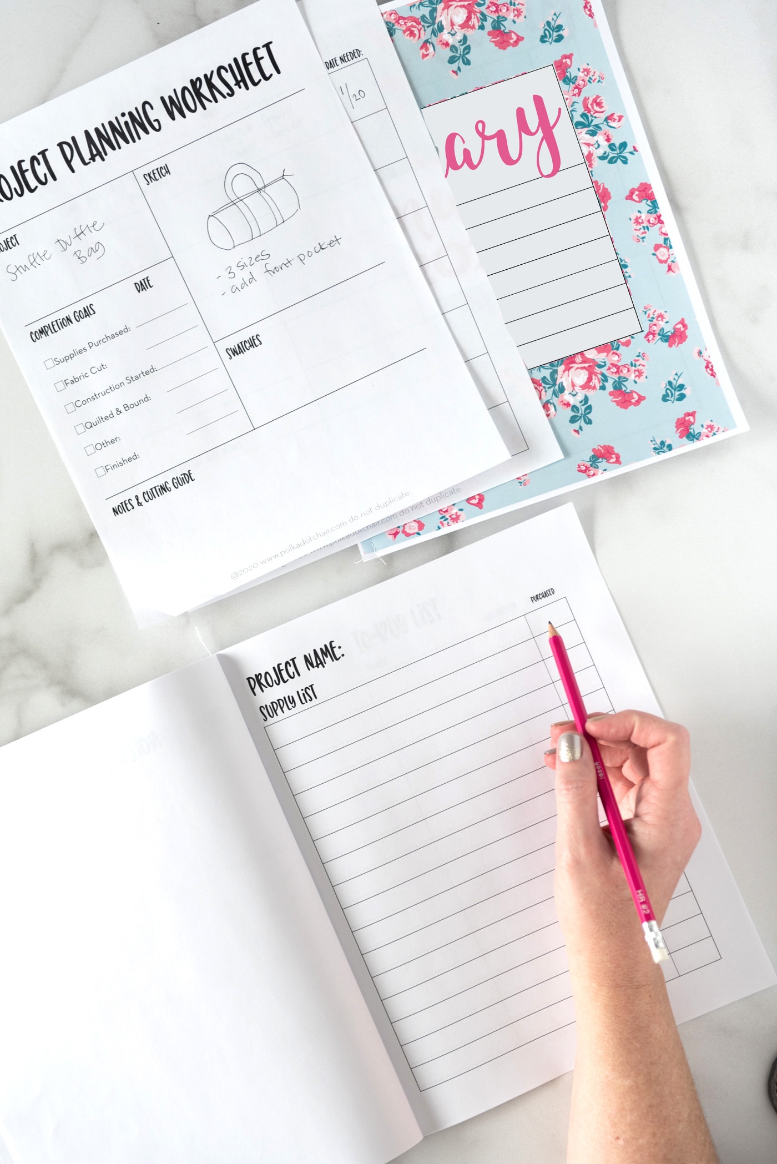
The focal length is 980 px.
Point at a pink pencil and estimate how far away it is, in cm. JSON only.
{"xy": [609, 802], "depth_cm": 51.1}
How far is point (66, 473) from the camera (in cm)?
57.5
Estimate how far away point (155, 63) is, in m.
0.560
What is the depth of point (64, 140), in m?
0.562
